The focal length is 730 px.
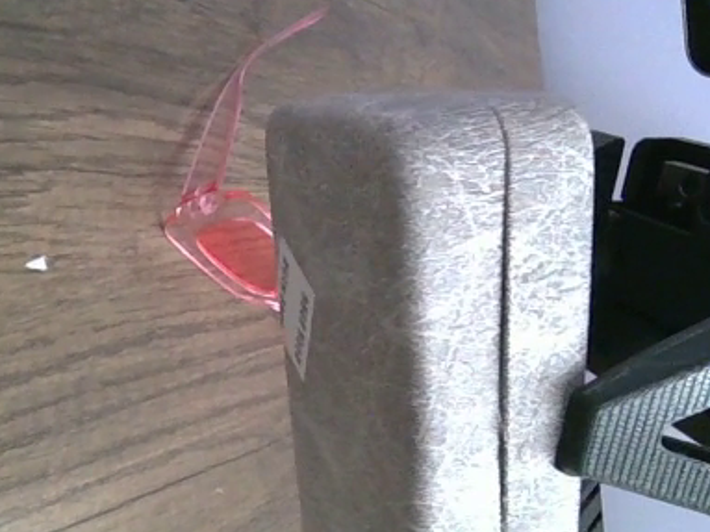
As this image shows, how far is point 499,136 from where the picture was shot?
0.354 ft

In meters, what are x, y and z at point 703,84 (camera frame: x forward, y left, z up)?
(0.705, -0.314, 0.163)

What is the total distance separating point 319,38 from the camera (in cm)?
40.5

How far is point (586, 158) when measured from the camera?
11.3 centimetres

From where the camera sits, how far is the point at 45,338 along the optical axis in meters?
0.240

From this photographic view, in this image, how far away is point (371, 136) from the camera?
0.110m

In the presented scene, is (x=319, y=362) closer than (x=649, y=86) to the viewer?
Yes

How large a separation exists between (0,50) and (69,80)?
28mm

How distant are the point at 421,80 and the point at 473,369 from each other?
418 millimetres

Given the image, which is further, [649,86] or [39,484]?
[649,86]

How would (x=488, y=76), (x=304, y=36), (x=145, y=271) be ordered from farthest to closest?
(x=488, y=76)
(x=304, y=36)
(x=145, y=271)

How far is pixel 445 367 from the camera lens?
112mm

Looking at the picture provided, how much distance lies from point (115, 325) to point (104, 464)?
0.052 m

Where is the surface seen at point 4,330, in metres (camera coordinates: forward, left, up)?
(0.227, 0.115, -0.021)

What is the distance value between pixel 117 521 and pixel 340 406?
159 mm

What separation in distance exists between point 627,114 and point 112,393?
0.621 meters

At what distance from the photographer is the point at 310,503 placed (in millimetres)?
174

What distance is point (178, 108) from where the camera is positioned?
30.7cm

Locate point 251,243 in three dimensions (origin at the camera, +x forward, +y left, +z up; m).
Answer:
(0.293, 0.042, 0.009)

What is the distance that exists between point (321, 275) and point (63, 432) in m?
0.152

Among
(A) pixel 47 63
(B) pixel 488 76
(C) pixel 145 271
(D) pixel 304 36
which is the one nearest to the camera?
(A) pixel 47 63

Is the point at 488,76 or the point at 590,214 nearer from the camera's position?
the point at 590,214

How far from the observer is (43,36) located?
0.829 feet
